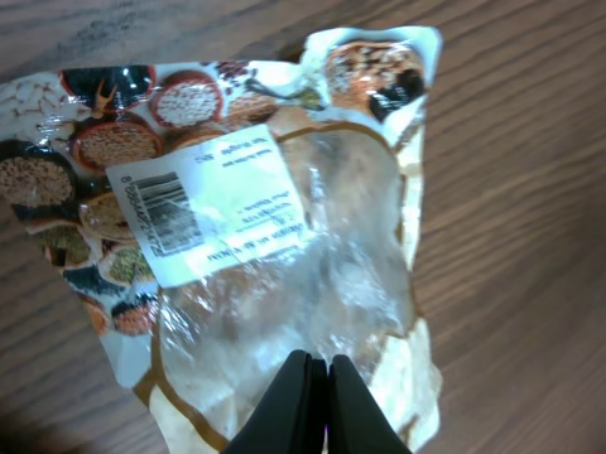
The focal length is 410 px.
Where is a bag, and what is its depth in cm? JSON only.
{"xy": [211, 180], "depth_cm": 12.0}
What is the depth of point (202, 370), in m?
0.141
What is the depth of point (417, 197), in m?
0.186
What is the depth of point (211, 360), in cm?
14.1
